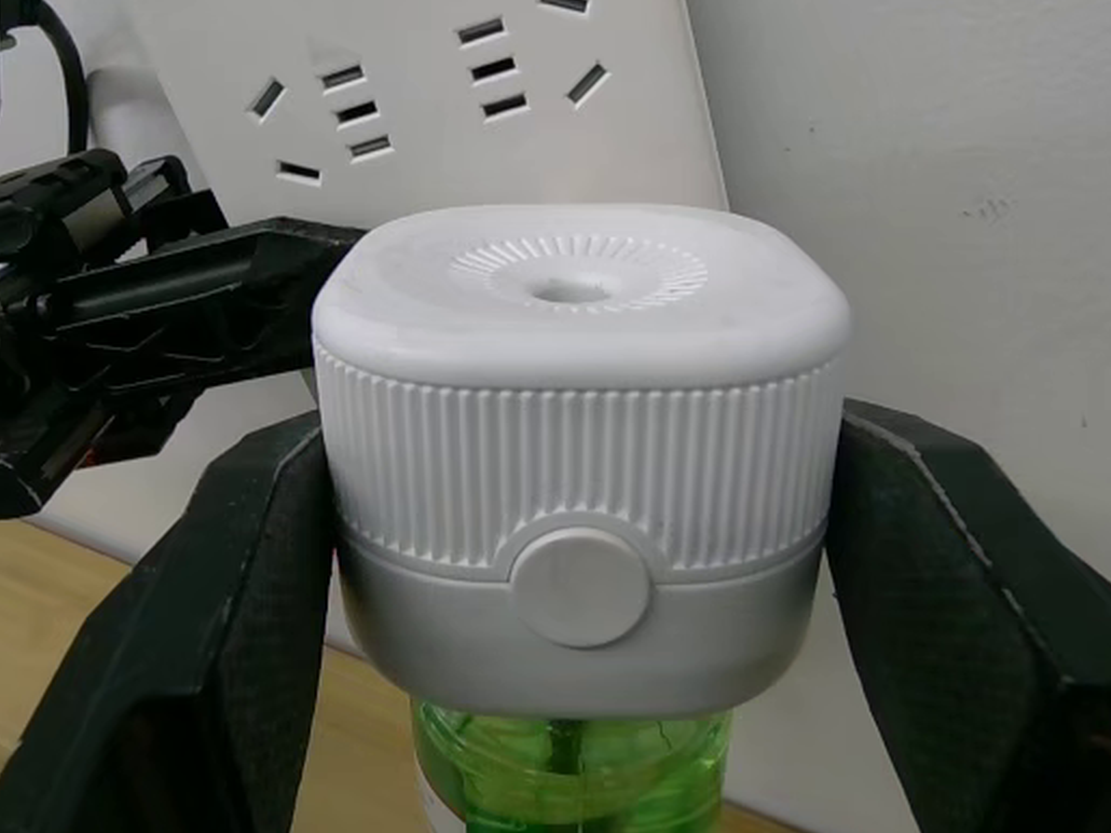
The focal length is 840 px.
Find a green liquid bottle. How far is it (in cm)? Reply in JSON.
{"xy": [570, 782], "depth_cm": 9.7}
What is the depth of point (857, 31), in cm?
15.2
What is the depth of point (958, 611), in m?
0.067
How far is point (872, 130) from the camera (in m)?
0.160
